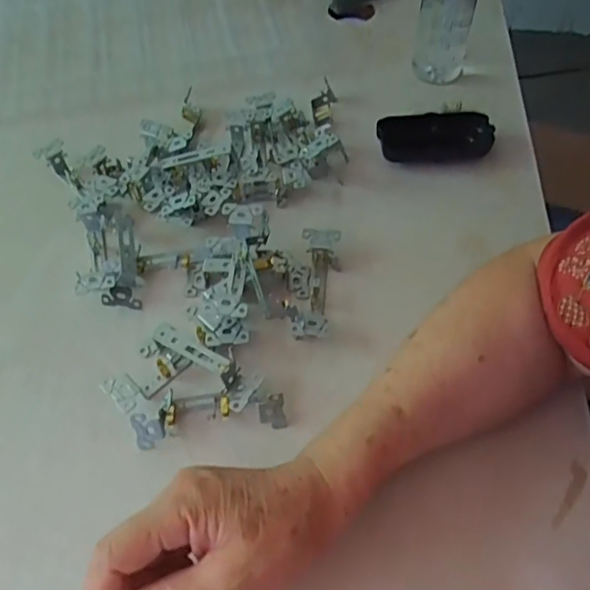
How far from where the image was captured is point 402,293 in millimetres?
476

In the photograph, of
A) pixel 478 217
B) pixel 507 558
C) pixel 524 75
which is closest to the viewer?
pixel 507 558

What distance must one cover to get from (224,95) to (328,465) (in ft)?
1.453

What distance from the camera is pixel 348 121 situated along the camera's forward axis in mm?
606

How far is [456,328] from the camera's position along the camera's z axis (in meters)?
0.363

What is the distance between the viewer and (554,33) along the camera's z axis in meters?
2.422

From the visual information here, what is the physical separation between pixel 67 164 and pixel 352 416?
392mm

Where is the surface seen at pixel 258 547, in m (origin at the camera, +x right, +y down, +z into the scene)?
(-0.018, 0.127, 0.280)

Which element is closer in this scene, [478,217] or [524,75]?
[478,217]

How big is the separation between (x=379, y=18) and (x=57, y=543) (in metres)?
0.660

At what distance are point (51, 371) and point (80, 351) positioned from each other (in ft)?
0.083

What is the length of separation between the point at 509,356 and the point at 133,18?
1.974 ft

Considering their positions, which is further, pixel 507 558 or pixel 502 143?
pixel 502 143

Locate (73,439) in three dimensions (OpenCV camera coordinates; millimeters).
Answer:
(-159, 104, 401)

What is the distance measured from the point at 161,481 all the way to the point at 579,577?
279 mm

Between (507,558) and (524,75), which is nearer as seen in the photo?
(507,558)

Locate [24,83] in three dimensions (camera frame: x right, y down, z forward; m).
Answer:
(-0.304, -0.237, 0.623)

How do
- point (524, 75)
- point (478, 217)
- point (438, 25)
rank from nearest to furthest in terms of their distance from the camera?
point (478, 217), point (438, 25), point (524, 75)

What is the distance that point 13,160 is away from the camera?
1.791ft

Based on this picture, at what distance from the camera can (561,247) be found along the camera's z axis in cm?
35.8

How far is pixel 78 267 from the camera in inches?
18.41

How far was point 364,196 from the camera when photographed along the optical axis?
1.771 ft

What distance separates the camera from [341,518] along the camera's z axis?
0.995 feet
